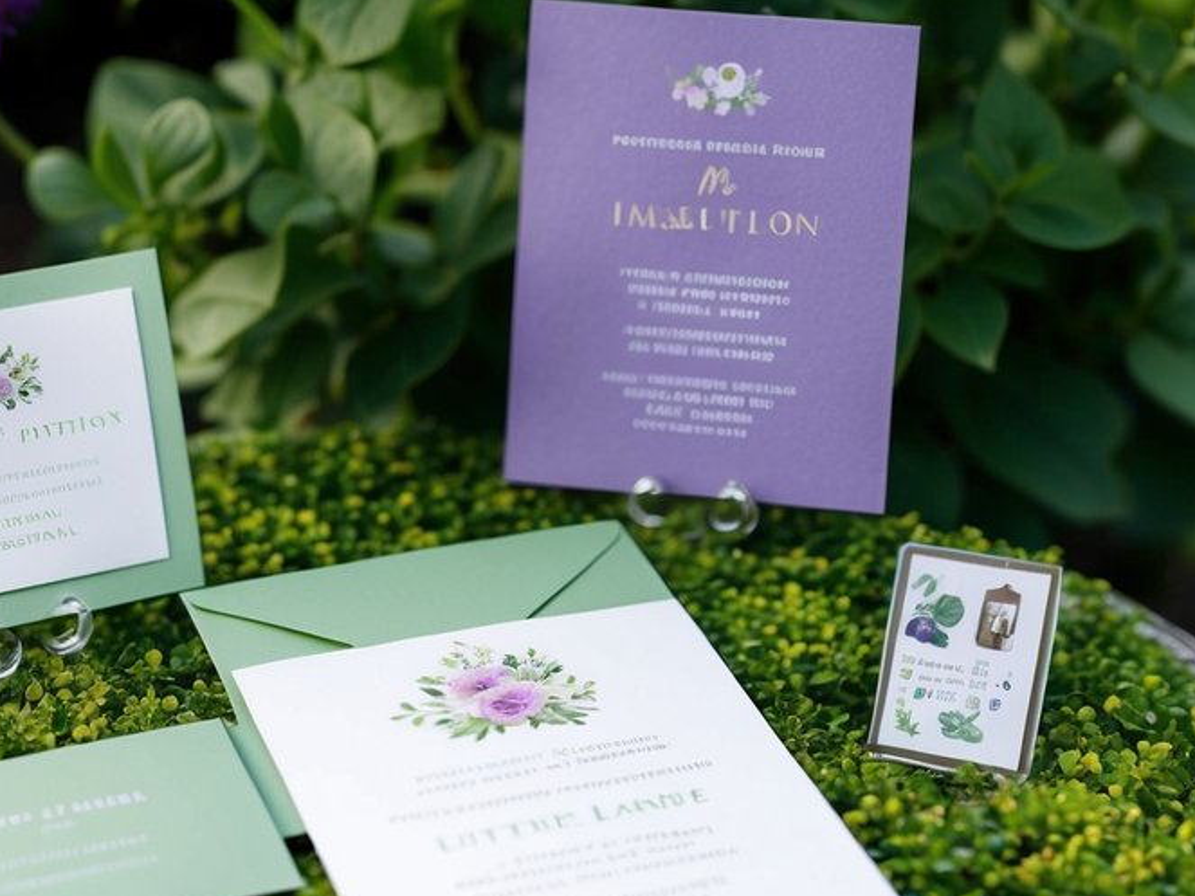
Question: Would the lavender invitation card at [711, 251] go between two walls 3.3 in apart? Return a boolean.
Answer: False

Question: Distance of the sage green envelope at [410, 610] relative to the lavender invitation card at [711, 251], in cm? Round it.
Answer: Straight line: 15 cm.

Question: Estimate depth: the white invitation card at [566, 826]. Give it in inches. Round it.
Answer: 34 in.

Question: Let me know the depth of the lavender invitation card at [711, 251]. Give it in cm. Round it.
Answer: Approximately 101 cm.

